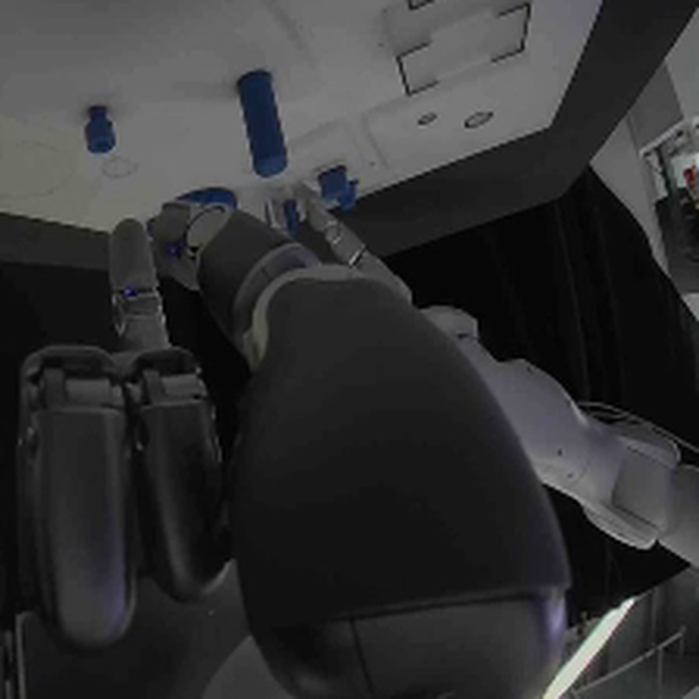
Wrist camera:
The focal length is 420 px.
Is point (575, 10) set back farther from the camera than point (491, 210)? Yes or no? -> no
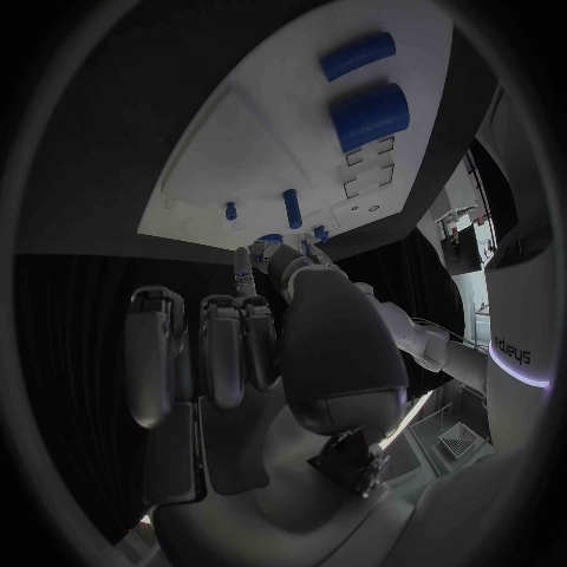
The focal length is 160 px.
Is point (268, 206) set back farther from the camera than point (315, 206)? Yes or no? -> no
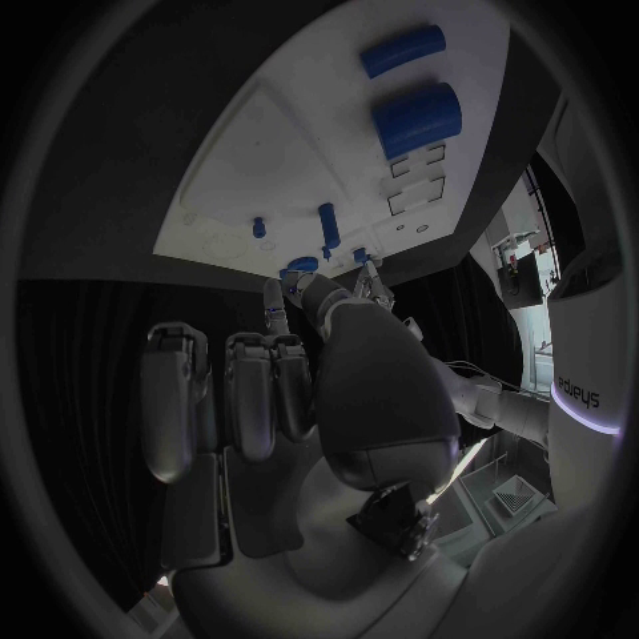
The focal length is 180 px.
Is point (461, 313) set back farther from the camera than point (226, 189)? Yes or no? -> yes
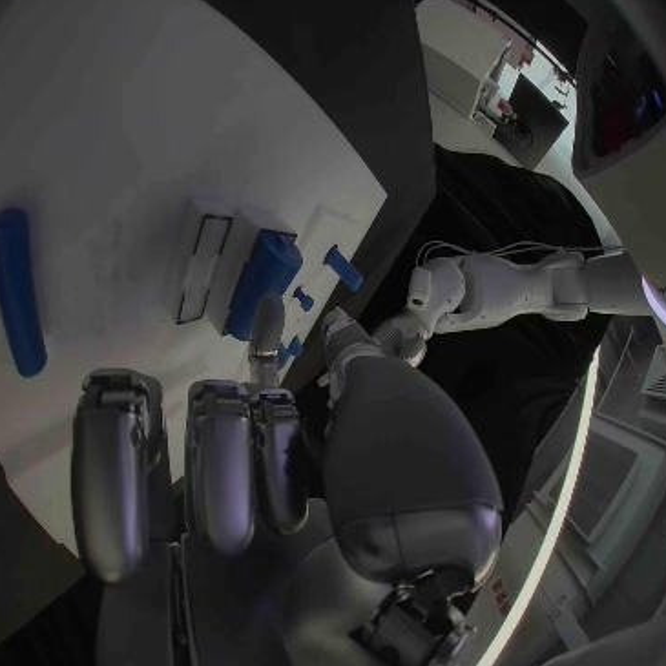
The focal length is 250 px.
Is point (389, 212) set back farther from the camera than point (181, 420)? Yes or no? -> yes
